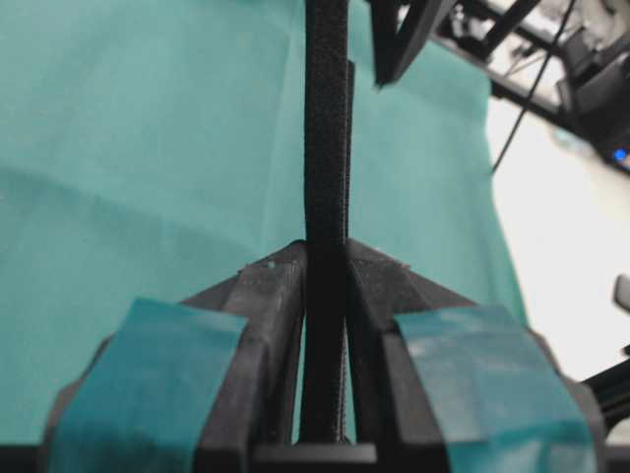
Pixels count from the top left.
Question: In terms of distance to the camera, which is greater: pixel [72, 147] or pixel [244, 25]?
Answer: pixel [244, 25]

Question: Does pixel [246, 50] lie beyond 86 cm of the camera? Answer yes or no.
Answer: No.

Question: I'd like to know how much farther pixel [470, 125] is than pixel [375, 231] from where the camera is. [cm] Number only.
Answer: 16.5

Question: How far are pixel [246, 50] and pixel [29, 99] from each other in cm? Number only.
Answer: 19.7

